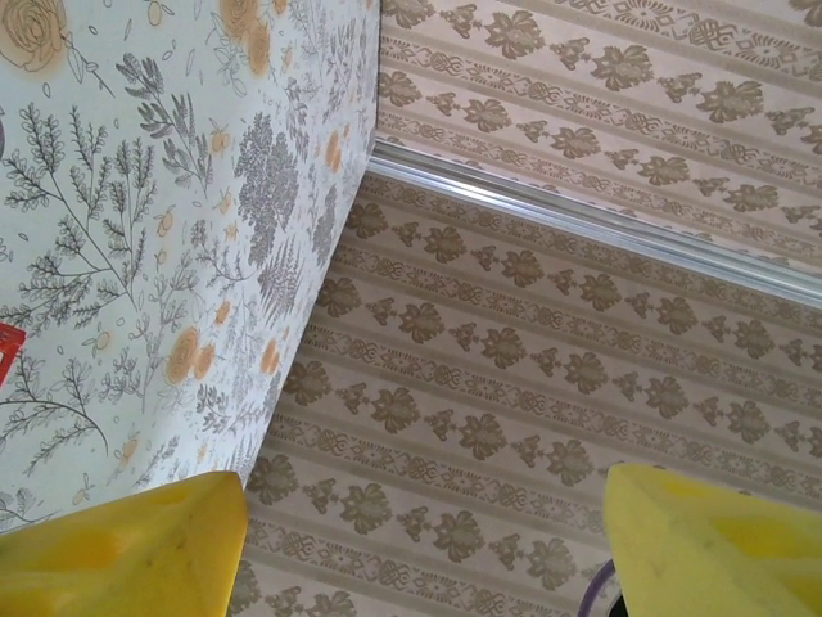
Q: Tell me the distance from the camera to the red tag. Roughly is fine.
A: Approximately 16 cm
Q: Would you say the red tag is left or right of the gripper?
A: Left
